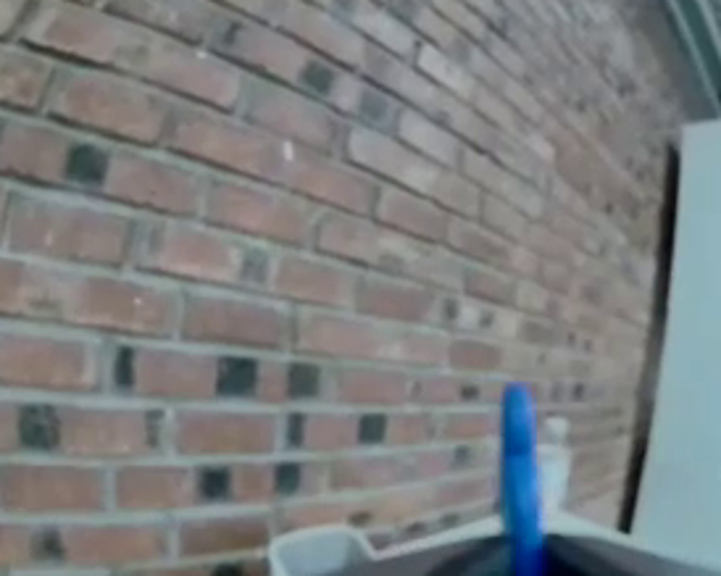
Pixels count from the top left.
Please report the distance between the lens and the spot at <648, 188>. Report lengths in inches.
approximately 37.9in

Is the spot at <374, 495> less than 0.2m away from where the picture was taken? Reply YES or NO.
NO

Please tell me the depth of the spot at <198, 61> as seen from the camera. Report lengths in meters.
approximately 0.413m

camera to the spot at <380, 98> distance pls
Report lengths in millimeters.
approximately 519mm

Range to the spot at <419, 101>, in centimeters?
approximately 55.0cm

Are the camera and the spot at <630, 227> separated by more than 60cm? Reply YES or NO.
YES

